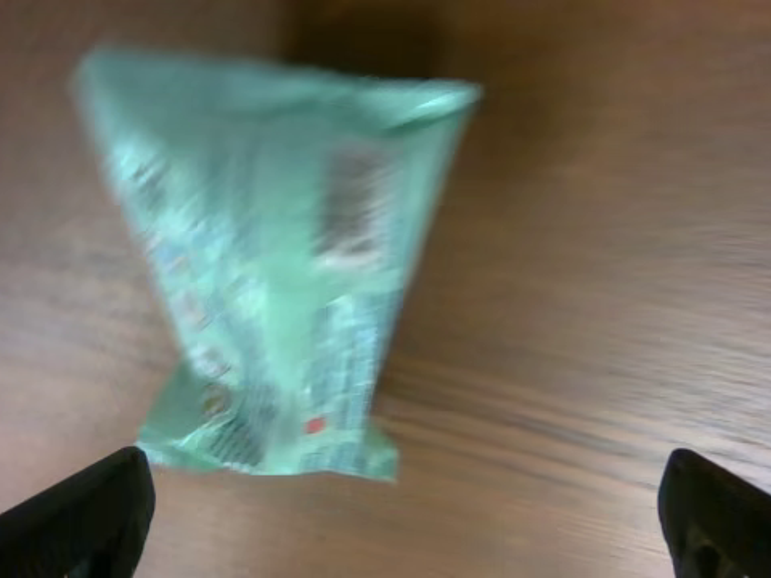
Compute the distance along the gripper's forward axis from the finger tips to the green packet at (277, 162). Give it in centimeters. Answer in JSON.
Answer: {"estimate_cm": 2.4}
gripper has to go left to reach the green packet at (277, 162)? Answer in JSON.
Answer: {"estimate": true}
